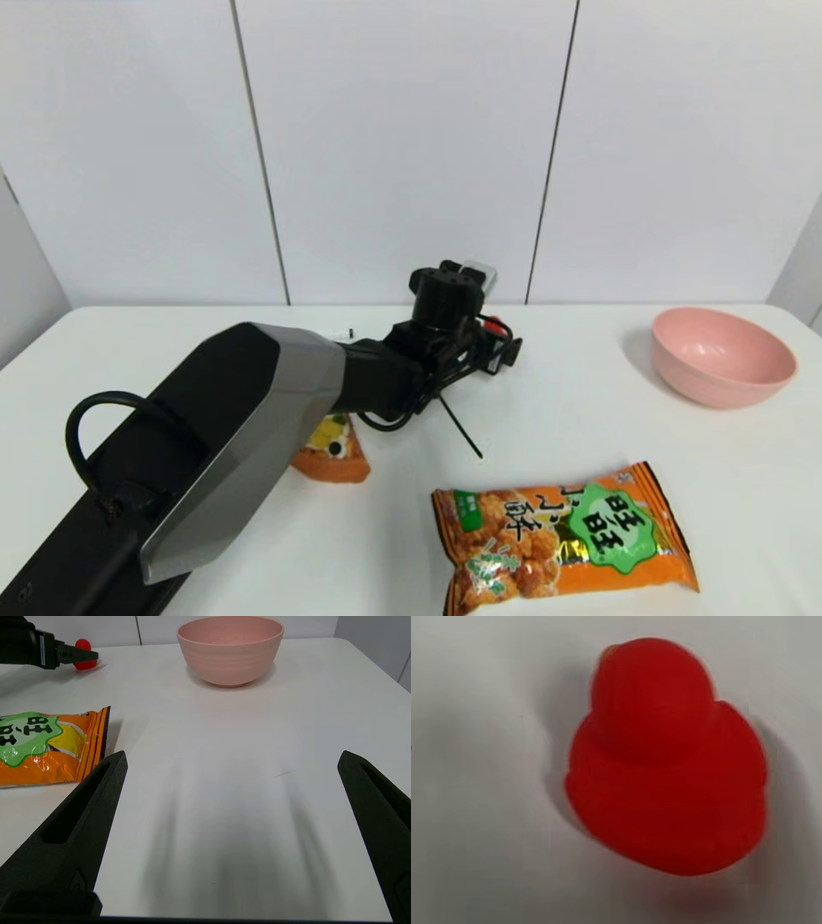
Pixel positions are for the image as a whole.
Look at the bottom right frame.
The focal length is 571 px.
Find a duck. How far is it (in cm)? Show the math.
Location: (667, 787)
Endpoints: (642, 865), (707, 671)
Apparent span = sqrt((707 - 642)^2 + (865 - 671)^2) = 205 px
Actual span: about 4.8 cm
Depth = focal length * actual span / apparent span = 571 * 4.8 / 205 = 13.4 cm
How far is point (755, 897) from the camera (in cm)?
13.8
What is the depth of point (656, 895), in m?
0.14
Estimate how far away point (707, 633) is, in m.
0.18
